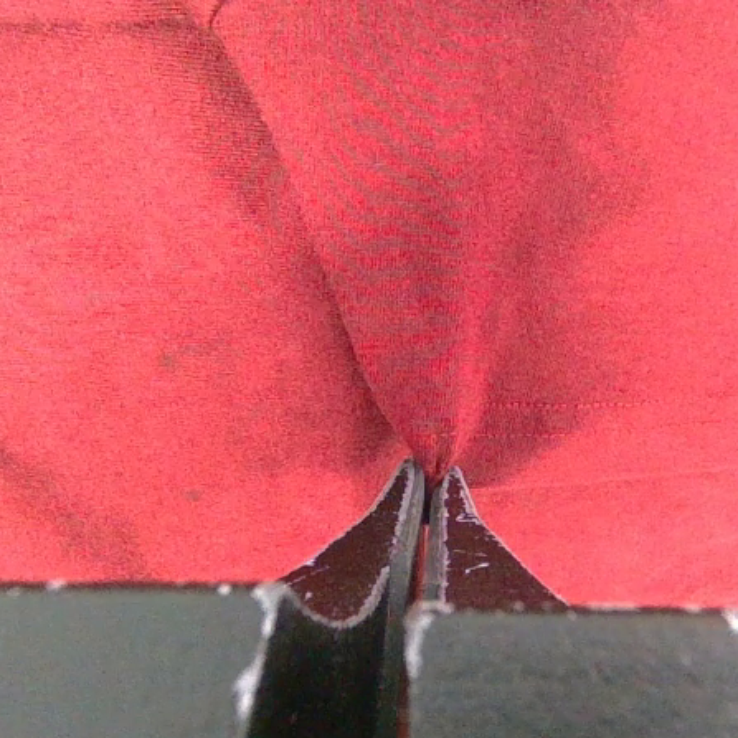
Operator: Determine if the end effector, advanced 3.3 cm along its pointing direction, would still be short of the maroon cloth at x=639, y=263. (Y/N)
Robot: Y
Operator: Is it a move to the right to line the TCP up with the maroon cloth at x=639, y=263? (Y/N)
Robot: Y
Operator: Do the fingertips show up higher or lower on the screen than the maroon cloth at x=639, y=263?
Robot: lower
